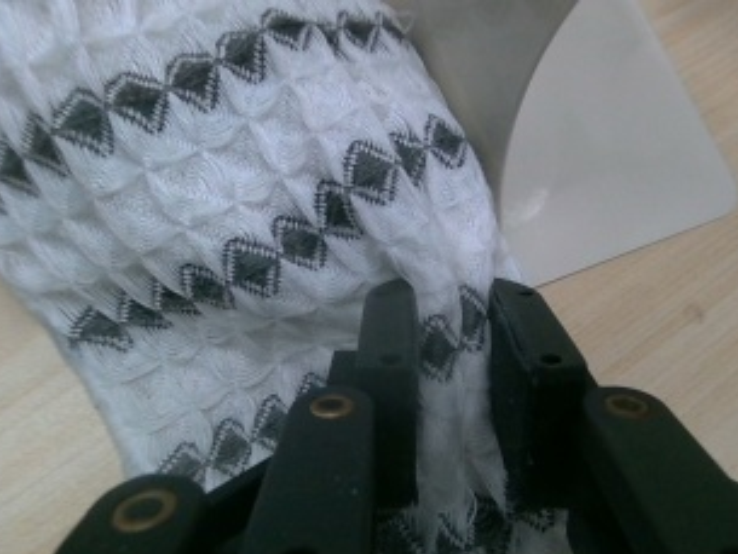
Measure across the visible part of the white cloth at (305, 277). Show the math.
Physical size ≈ 8.6 cm
Edge pixels: (48, 329), (499, 239)
Apparent size = √((499 − 48)² + (329 − 239)²) = 460 px
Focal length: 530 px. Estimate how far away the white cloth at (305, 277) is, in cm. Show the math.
Depth = focal length × physical size / apparent size = 530 × 8.6 / 460 = 9.9 cm
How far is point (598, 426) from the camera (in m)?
0.068
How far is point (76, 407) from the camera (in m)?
0.109
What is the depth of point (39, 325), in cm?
10.0
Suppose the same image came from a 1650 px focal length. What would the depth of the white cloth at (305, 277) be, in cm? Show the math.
Depth = focal length × physical size / apparent size = 1650 × 8.6 / 460 = 30.8 cm
